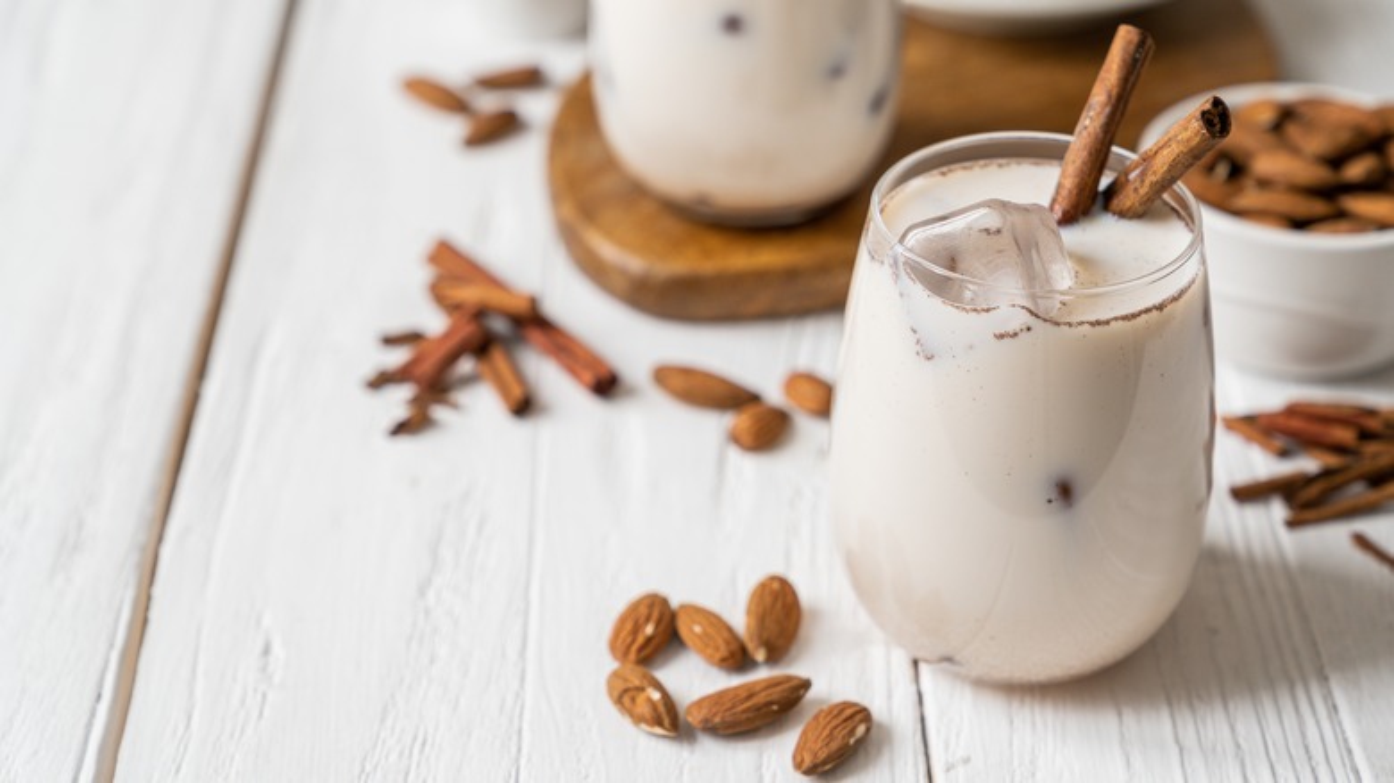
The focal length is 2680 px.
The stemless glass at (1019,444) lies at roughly 526 millimetres from the camera.
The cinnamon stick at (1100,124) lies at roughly 527 millimetres from the camera.
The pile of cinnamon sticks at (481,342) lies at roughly 691 millimetres from the camera.
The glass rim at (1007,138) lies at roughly 554 millimetres from the camera.
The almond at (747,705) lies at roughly 569 millimetres from the camera.
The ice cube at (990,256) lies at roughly 513 millimetres from the camera.
